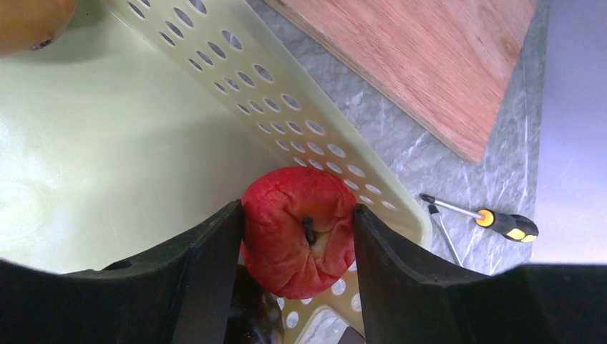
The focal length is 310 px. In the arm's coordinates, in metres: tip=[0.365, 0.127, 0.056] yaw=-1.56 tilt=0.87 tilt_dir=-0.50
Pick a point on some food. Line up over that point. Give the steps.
Food: at (298, 201)
Spot straight below the gripper: (297, 209)
Gap right in the image ≈ -0.007 m
Gap up in the image ≈ 0.007 m
Image right, in the arm's axes = (cos(yaw), sin(yaw)) = (cos(-1.56), sin(-1.56)) = (0.011, -1.000)
Image up, in the arm's axes = (-sin(yaw), cos(yaw)) = (1.000, 0.011)
Move = gap right × image right + gap up × image up = -0.007 × (0.011, -1.000) + 0.007 × (1.000, 0.011) = (0.007, 0.007) m
New position = tip + move = (0.365, 0.127) + (0.007, 0.007) = (0.372, 0.134) m
Length of the move = √(0.007² + 0.007²) = 0.010 m
Lined up already (within 0.02 m)? 0.010 < 0.02, so yes
